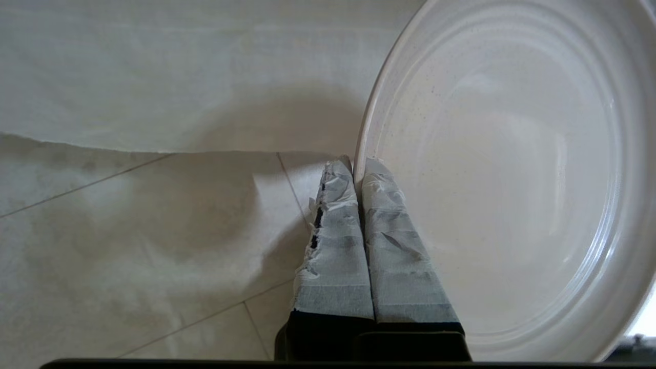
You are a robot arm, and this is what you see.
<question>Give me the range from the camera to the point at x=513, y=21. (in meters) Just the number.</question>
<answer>0.154</answer>
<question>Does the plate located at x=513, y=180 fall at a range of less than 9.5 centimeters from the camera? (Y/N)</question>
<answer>N</answer>
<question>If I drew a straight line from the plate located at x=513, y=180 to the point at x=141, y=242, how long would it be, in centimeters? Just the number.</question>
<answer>66.6</answer>
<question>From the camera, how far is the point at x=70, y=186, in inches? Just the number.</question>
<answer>24.2</answer>
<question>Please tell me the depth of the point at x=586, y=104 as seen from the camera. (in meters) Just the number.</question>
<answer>0.177</answer>
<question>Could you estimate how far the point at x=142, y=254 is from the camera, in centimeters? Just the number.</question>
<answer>64.3</answer>
